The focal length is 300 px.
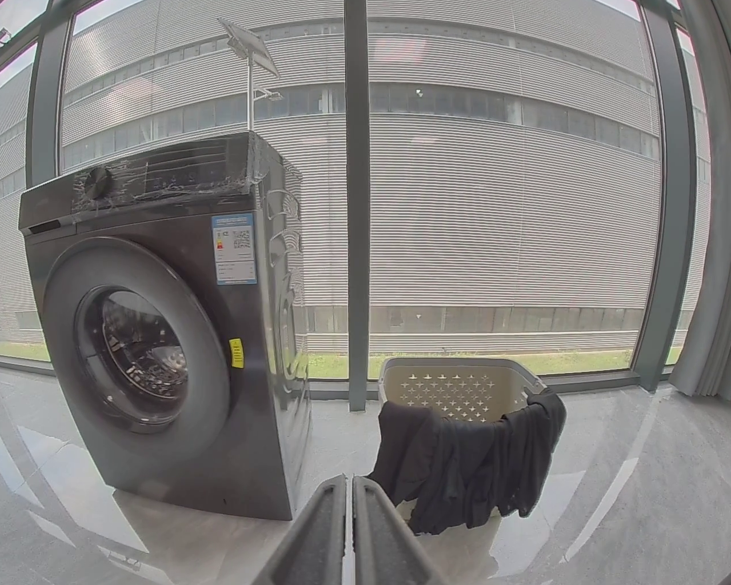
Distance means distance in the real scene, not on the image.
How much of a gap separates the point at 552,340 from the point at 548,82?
107.4cm

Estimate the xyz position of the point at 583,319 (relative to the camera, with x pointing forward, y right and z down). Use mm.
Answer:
(1190, 996, 101)

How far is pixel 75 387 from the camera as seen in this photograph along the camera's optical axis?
0.448m

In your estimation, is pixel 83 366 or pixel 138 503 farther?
pixel 138 503

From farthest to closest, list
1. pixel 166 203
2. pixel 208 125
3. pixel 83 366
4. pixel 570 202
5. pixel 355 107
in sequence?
pixel 570 202 > pixel 208 125 > pixel 355 107 > pixel 83 366 > pixel 166 203

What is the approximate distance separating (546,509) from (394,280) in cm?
89.3

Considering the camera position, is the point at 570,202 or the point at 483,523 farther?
the point at 570,202

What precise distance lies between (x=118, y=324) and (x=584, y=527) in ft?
4.038

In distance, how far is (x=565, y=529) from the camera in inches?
20.69

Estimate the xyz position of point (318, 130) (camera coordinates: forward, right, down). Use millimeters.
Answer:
(986, -160, -580)

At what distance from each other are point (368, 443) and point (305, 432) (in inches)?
9.21

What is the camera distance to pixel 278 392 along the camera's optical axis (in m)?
0.519

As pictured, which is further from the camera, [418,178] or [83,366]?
[418,178]

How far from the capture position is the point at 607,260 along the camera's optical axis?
112.8cm

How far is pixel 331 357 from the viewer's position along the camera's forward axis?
1.177 metres

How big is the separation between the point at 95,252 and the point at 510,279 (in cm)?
128.3

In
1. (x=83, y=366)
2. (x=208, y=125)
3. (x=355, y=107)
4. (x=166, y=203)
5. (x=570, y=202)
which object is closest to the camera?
(x=166, y=203)

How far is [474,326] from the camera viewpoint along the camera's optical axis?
1.180 m

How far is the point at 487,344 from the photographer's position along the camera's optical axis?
3.940 ft

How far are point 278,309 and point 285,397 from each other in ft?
0.618

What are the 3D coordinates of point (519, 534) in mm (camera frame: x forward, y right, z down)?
(537, 389, 572)

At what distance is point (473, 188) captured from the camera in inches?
41.39

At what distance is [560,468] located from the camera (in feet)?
2.422
